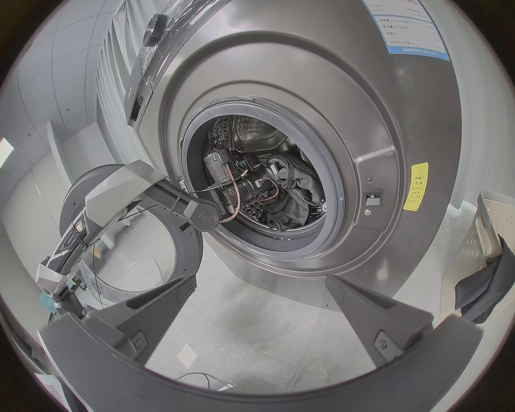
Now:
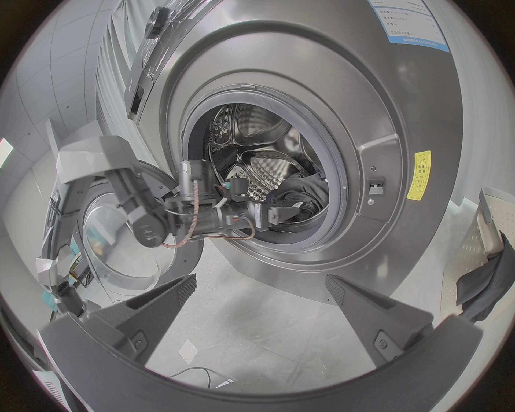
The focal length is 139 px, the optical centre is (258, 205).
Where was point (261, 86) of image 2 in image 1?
[259, 98]
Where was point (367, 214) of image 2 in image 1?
[364, 224]
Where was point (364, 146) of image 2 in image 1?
[360, 158]
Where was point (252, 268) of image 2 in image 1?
[251, 274]
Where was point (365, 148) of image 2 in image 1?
[361, 160]
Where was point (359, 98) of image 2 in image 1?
[356, 111]
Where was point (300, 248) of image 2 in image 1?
[299, 256]
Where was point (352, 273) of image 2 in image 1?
[352, 276]
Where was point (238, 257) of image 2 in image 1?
[237, 263]
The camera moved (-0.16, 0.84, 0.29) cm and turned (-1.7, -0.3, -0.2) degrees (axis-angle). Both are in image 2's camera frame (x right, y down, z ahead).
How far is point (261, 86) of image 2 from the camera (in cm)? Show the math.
Match in image 1: (259, 98)
Lens distortion: too large to triangulate
Depth: about 12.1 cm
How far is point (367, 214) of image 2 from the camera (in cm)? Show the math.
Match in image 1: (364, 224)
Lens distortion: too large to triangulate
Depth: about 15.0 cm
